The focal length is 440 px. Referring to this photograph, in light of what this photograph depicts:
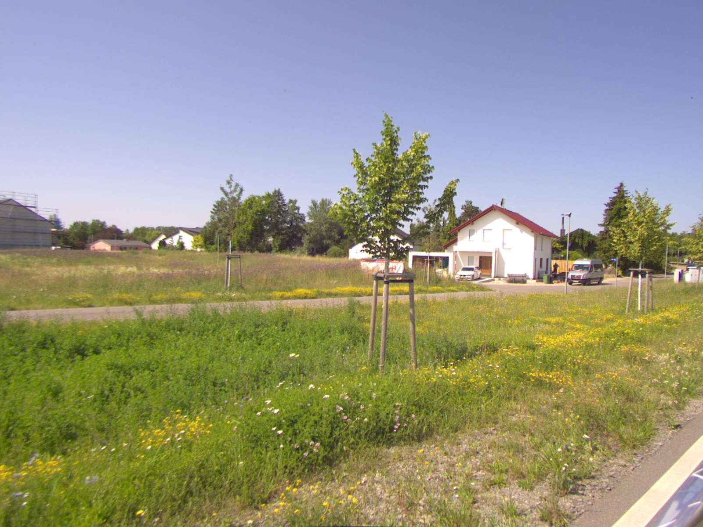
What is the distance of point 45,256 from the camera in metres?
47.4

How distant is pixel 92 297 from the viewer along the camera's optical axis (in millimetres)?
15037

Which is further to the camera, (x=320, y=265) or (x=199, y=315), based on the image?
(x=320, y=265)

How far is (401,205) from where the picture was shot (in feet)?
20.3

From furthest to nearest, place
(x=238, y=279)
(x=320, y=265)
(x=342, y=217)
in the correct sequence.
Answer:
(x=320, y=265) → (x=238, y=279) → (x=342, y=217)

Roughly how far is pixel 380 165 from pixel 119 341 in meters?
5.90

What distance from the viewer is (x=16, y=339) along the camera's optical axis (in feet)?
25.7

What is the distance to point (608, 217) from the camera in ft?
216

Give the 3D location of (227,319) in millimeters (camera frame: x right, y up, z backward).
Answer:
(-3033, -1331, -10773)

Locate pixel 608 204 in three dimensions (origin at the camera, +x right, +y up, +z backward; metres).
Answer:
(39.33, 8.66, -66.15)

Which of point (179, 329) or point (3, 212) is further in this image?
point (3, 212)

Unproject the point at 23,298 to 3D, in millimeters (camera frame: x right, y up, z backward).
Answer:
(-10105, -1050, -13558)

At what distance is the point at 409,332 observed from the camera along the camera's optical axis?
11514 millimetres

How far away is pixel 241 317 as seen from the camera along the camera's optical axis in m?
10.8

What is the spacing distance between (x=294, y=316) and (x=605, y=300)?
16.4 meters

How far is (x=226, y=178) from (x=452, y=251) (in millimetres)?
37909

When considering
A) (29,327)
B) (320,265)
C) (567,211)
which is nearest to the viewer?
(29,327)

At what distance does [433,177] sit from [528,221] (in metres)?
46.2

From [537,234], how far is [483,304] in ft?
114

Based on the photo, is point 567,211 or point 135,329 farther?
point 567,211

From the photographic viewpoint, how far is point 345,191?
22.9ft

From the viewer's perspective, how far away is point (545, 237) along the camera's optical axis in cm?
5291

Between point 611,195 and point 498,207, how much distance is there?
90.7ft
